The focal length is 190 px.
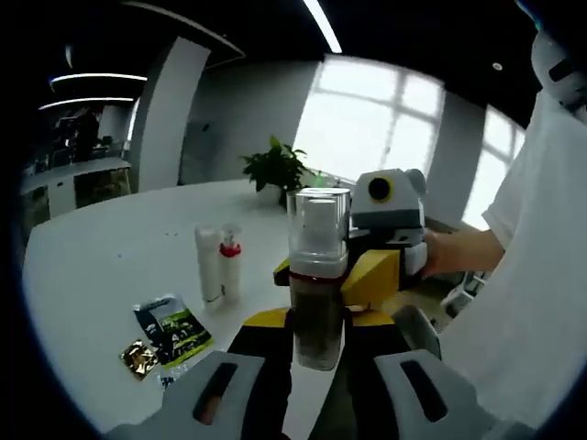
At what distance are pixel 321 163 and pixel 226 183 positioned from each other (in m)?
1.34

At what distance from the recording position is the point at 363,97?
1.97 meters

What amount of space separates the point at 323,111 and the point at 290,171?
1.64 m

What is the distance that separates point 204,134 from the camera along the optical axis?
8.487ft

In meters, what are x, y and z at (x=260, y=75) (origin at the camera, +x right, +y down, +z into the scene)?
(-0.765, -2.240, 2.180)

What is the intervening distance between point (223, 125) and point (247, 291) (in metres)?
2.96

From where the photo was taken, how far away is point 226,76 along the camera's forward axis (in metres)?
2.28

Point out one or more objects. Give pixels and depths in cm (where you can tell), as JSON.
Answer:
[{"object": "green sachet", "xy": [174, 328], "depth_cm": 24.9}, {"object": "white sleeve", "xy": [532, 247]}, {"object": "white tube", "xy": [209, 264], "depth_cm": 29.1}, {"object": "counter", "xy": [110, 257]}, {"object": "small gold packet", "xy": [138, 359]}, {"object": "potted plant", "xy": [280, 169], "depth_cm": 100.0}]

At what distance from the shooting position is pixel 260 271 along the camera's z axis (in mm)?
505

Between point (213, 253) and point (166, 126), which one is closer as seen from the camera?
point (213, 253)

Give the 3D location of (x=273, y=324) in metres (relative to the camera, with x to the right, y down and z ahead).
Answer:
(-0.019, 0.048, 0.084)

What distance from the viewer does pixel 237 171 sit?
265.4 centimetres

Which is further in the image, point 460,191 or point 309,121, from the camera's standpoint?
point 309,121

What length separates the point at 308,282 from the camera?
87 mm

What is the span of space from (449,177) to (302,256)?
2.44 metres

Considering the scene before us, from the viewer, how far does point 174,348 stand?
214 mm

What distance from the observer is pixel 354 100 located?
2011mm

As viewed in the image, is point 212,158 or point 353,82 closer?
point 353,82
